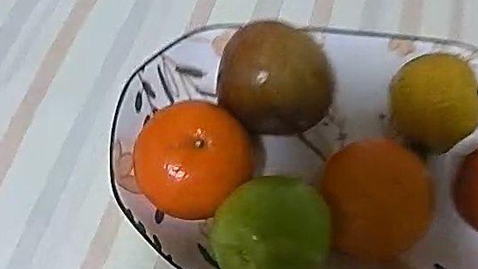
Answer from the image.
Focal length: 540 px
Need depth of the orange @ (194, 154) from the camera. Measure in centimeters. 26.3 cm
Does the brown fruit @ (277, 75) measure less than 3 cm from side to side? Answer yes or no. no
What's the distance from my viewpoint to the patterned white plate @ (452, 257) in centimeters? 27.7 cm
